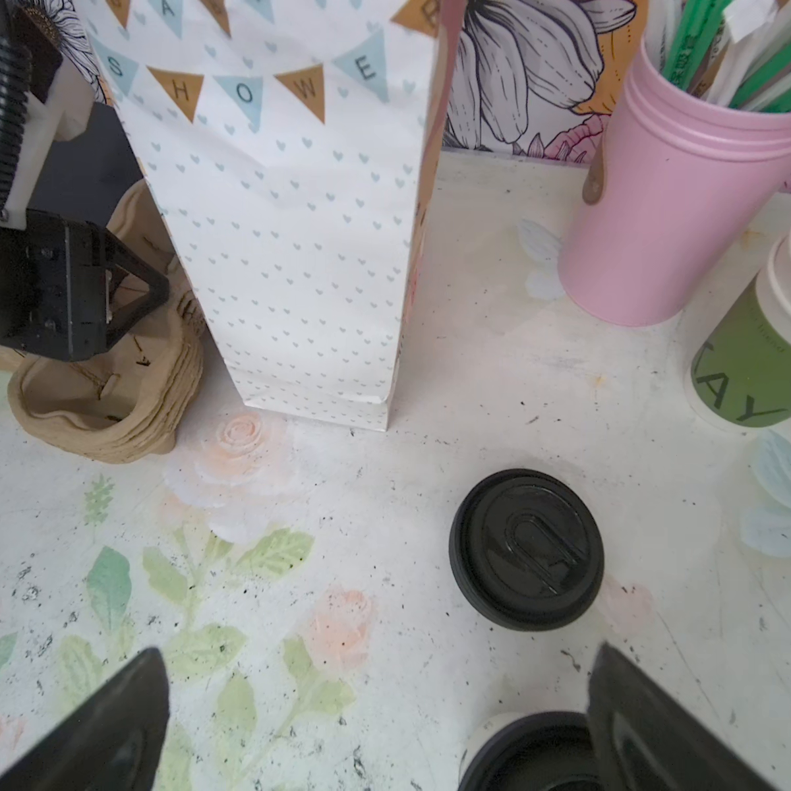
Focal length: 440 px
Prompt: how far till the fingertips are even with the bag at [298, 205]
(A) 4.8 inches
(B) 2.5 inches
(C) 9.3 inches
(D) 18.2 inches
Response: A

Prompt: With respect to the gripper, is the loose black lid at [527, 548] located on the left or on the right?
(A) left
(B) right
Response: B

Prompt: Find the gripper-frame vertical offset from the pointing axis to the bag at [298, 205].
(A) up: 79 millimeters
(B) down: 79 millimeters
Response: A

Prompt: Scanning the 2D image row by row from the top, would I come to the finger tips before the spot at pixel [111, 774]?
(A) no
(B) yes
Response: B

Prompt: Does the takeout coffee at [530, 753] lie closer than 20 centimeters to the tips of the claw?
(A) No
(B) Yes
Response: B

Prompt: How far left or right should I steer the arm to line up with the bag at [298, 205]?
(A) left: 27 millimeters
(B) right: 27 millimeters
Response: A

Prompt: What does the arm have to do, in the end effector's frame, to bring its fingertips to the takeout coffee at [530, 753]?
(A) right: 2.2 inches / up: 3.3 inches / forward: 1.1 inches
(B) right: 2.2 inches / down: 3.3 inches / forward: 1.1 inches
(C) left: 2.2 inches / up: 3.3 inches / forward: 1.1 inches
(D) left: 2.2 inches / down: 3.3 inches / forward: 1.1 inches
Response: B

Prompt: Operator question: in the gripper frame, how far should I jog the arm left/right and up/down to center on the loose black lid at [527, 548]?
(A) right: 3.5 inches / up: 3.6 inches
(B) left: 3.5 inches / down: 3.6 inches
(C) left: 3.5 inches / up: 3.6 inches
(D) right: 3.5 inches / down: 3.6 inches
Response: D

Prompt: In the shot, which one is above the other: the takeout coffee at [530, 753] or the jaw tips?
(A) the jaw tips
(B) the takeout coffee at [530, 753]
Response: A

